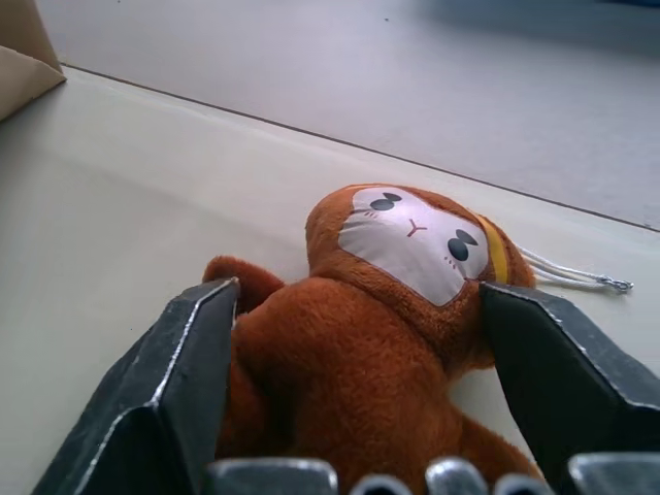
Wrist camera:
Prompt: Locate the brown monkey toy and estimate the distance from the camera (cm).
Response: 361,341, 8.6 centimeters

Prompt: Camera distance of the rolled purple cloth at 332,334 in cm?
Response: I'd need a view that shows the rolled purple cloth, and this one doesn't.

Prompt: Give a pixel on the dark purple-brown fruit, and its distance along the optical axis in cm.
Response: I can't answer that: there isn't a dark purple-brown fruit in the photo.

